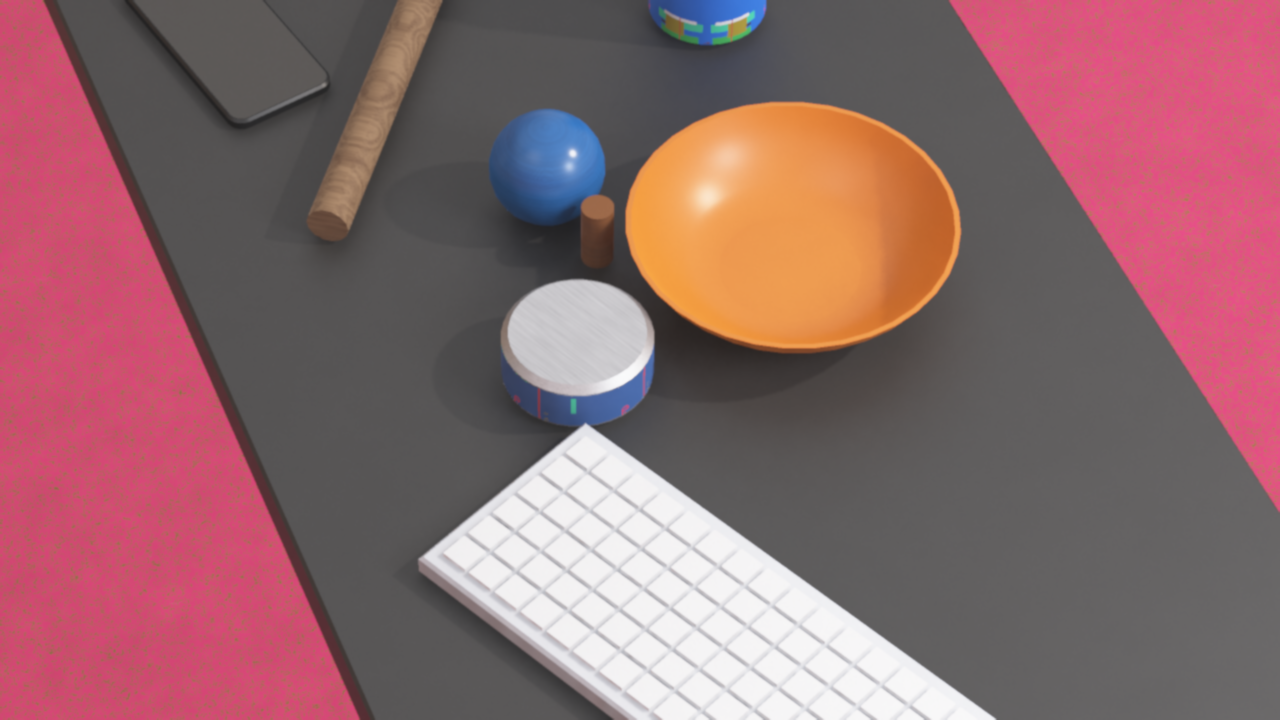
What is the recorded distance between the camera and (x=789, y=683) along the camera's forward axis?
210.9 centimetres

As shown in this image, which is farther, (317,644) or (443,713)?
(317,644)

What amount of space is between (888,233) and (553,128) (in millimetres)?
202

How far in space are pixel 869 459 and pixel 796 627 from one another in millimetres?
135

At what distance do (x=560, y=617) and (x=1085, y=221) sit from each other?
0.425 m

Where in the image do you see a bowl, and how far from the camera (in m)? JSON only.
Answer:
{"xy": [792, 226], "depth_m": 2.337}

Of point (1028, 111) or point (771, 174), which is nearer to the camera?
point (771, 174)

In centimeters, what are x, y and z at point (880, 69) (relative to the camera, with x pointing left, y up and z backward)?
(-14.4, 17.4, -242.7)

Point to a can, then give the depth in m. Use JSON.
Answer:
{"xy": [577, 353], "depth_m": 2.231}

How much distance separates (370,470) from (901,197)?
352mm

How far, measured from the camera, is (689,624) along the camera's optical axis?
213.7 cm

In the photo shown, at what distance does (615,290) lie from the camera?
2.262 metres

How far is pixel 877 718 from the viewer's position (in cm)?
209.5

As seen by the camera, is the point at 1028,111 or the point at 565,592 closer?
the point at 565,592

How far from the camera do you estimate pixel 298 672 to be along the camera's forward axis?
3218 mm

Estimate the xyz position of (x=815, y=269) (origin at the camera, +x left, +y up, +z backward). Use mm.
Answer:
(-100, 52, -2316)

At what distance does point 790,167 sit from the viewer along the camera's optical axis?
2.352 m

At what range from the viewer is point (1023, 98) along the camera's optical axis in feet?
11.956

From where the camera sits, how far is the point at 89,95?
2427mm
